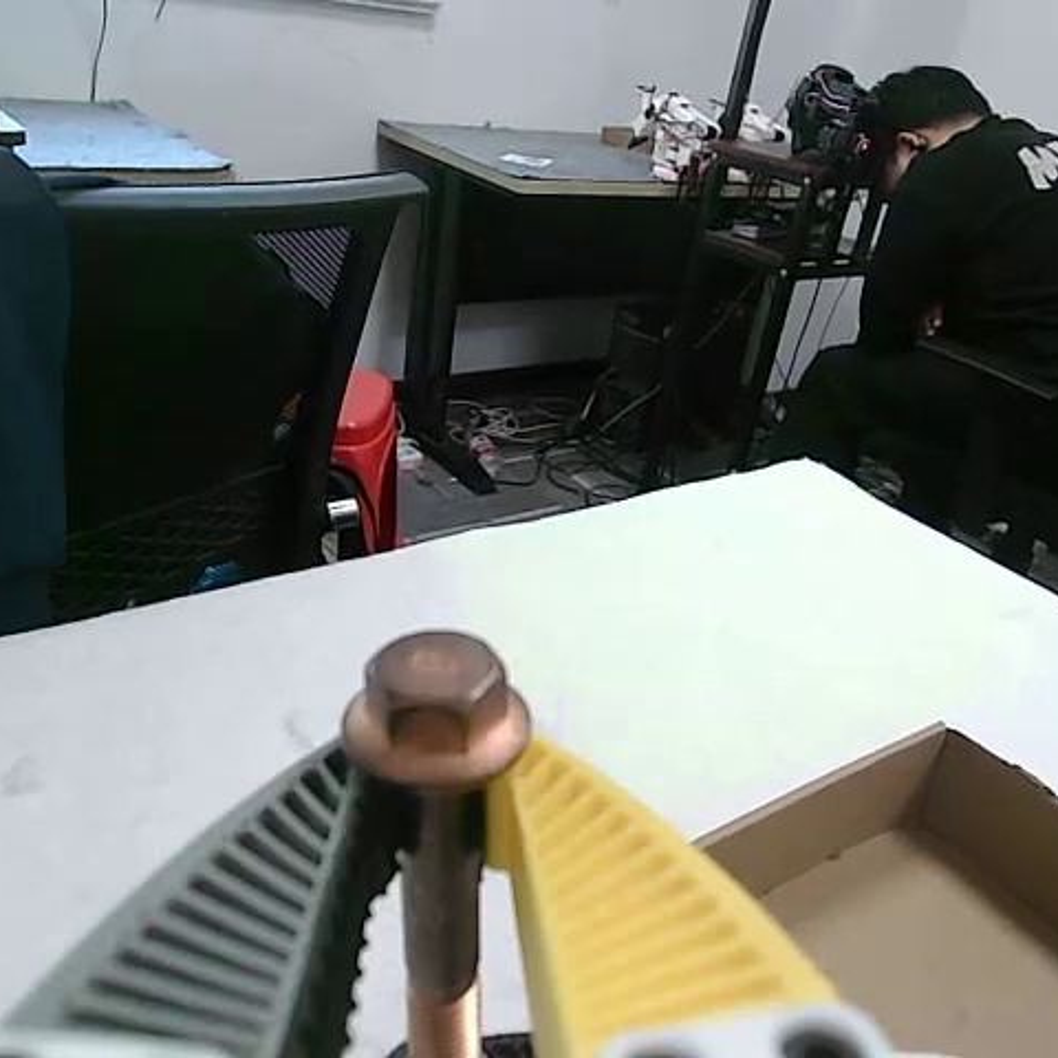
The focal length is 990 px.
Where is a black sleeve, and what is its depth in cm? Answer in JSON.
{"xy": [915, 247], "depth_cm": 161.5}
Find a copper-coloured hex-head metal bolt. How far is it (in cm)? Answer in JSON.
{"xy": [435, 726], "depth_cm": 11.1}
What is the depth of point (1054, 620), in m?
0.624
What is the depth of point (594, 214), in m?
2.475
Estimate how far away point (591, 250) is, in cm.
252.5
